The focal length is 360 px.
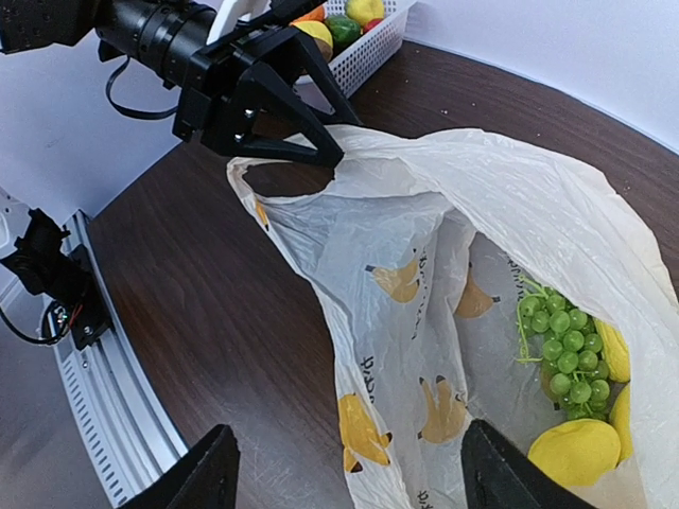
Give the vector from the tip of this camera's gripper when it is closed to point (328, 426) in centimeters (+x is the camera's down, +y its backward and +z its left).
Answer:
(9.8, -19.8, 1.6)

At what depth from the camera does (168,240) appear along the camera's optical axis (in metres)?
0.456

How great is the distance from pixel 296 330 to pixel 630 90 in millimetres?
585

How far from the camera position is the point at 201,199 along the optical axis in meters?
0.486

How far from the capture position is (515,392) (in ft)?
0.878

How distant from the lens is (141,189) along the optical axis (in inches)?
21.29

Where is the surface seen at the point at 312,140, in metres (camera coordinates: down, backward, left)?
(-0.068, -0.212, 0.019)

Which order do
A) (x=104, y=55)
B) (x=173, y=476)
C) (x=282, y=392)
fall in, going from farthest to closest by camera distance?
(x=282, y=392)
(x=104, y=55)
(x=173, y=476)

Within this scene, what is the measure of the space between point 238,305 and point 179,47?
0.881 feet

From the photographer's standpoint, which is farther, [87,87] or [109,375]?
[87,87]

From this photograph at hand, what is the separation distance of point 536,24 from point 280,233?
20.78 inches

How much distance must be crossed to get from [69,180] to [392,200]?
59.6cm

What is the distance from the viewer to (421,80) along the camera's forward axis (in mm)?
543

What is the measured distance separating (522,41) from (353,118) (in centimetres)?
46.8

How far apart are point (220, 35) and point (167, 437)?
0.358 metres

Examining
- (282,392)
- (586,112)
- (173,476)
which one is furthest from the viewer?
(586,112)

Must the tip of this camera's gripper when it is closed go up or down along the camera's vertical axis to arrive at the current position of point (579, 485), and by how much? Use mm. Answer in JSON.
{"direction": "down", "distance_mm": 101}

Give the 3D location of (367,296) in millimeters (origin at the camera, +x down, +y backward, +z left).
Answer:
(27, -221, -14)

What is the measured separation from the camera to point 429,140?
0.217 metres

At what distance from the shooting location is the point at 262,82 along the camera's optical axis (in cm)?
17.9

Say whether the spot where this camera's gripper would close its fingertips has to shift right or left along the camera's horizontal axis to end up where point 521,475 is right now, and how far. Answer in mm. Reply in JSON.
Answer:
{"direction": "right", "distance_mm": 36}

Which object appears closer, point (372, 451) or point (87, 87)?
point (372, 451)

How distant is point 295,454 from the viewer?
0.280 metres

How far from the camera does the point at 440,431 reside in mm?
254

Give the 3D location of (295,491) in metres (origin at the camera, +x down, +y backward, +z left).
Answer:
(0.206, -0.261, 0.042)

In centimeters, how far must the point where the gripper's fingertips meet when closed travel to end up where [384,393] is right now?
12.5

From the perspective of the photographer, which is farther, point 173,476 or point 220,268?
point 220,268
